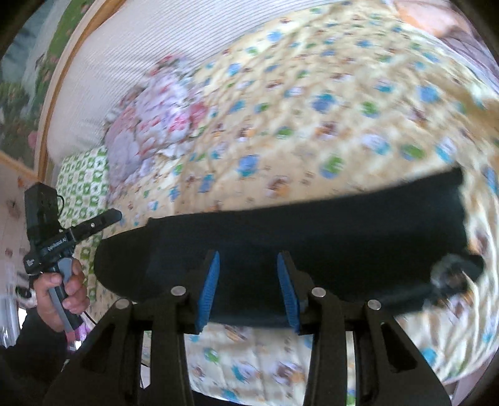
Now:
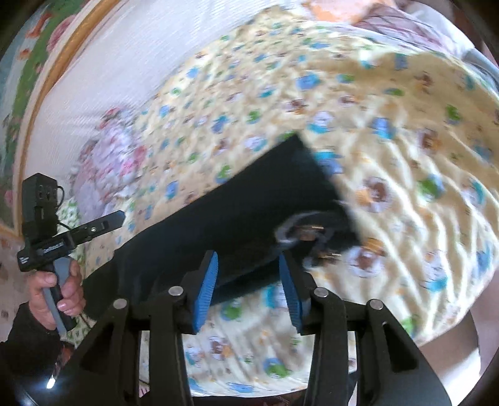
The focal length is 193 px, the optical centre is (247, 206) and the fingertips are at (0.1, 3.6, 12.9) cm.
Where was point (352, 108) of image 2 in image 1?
[471, 146]
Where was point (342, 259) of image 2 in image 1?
[448, 305]
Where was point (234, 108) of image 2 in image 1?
[342, 90]
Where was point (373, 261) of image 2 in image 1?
[464, 310]
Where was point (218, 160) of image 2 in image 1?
[324, 147]
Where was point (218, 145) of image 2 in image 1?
[322, 127]
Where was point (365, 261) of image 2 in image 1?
[459, 309]
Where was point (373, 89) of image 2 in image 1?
[485, 133]
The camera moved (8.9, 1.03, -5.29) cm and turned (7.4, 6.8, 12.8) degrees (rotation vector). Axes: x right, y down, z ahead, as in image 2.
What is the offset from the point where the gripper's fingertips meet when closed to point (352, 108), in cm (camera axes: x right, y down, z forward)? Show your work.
Match in image 1: (471, 146)
Lens distortion: too large to triangulate
Depth ≈ 17.6 cm
Right of the camera ≈ 12.0 cm
Down from the camera ≈ -11.2 cm
Offset = (right, down, depth) - fingertips = (12.0, -11.2, 17.6) - (0.1, 3.6, 12.9) = (11.9, -14.8, 4.7) cm
Between the fingers? no
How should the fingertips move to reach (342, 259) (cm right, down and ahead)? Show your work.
Match in image 1: (448, 305)
Lens distortion: too large to triangulate
Depth ≈ 13.6 cm
Right of the camera ≈ 7.5 cm
Down from the camera ≈ 4.2 cm
Offset = (right, down, depth) - fingertips = (7.5, 4.2, 13.6) - (0.1, 3.6, 12.9) = (7.4, 0.6, 0.7) cm
Between the fingers? no
